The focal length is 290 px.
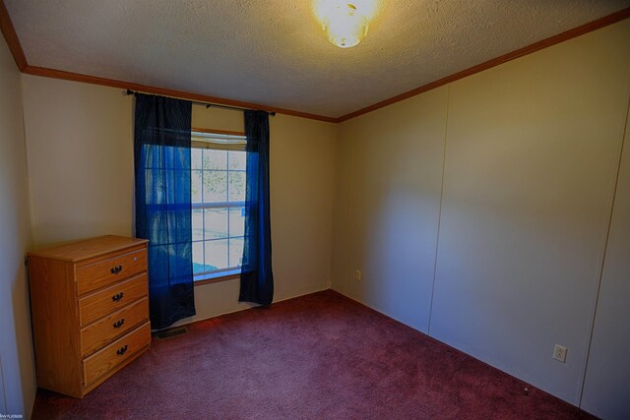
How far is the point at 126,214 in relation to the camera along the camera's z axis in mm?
2471

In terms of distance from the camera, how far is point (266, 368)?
86.0 inches

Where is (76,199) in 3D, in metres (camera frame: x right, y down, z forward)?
(-1.86, -0.08, 2.26)

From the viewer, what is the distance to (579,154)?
1.76 meters

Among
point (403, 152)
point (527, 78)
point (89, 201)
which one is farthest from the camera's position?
point (403, 152)

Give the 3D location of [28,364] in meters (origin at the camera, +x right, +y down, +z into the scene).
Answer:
(-1.69, 0.91, 1.71)

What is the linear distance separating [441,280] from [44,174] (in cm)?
325

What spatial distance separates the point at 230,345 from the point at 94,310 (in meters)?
1.06

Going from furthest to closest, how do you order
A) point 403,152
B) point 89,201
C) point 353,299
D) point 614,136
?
point 353,299 > point 403,152 > point 89,201 > point 614,136

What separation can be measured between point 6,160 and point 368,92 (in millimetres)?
2532

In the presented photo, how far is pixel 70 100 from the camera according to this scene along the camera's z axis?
2.20m

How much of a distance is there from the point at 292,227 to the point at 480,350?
84.6 inches

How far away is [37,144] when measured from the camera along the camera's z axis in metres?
2.10

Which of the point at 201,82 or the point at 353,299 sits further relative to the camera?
the point at 353,299

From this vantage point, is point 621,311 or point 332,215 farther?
point 332,215

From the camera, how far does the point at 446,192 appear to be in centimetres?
246

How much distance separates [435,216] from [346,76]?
4.63ft

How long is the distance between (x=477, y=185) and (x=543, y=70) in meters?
0.84

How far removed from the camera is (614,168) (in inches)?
64.2

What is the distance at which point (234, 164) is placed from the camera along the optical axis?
303 cm

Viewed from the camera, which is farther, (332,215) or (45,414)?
(332,215)

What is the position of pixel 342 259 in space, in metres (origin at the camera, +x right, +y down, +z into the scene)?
(0.34, 0.62, 3.64)

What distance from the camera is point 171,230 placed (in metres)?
2.63
